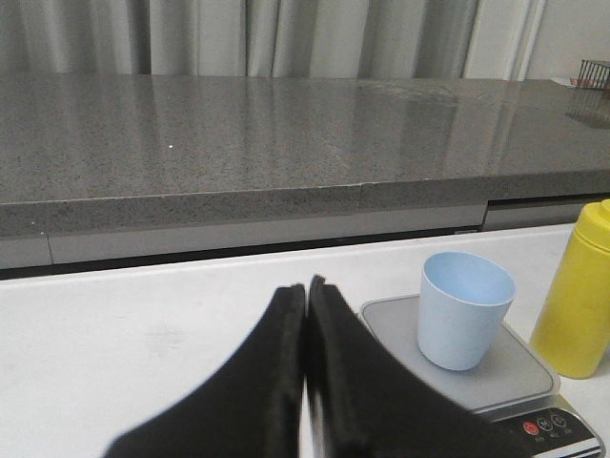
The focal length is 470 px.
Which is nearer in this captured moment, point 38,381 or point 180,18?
point 38,381

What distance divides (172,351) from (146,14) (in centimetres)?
82.0

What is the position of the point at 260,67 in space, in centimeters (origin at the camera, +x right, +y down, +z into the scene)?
(-10.6, -33.1, 110.6)

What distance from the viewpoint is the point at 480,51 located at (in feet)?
4.108

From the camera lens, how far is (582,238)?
0.414 metres

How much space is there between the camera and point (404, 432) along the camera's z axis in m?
0.061

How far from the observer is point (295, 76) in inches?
45.15

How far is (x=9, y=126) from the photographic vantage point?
2.258 ft

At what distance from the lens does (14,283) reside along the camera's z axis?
20.54 inches

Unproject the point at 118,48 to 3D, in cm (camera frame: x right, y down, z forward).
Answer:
(-40.5, -34.5, 102.0)

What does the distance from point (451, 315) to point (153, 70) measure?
904mm

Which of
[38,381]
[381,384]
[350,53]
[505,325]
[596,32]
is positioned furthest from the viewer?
[596,32]

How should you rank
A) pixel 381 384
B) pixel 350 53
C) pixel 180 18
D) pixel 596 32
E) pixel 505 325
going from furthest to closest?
pixel 596 32
pixel 350 53
pixel 180 18
pixel 505 325
pixel 381 384

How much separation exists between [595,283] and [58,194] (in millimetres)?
539

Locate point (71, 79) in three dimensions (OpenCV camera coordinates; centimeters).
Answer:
(-47.7, -26.0, 95.8)

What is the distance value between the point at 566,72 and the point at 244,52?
36.41 inches

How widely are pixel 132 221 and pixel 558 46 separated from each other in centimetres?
126.7

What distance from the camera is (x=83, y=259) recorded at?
1.791ft

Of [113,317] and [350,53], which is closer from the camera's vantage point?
[113,317]

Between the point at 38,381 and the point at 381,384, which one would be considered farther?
the point at 38,381

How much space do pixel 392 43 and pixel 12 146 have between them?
3.013ft

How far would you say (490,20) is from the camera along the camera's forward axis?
3.997 ft

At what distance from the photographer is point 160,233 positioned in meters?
0.555
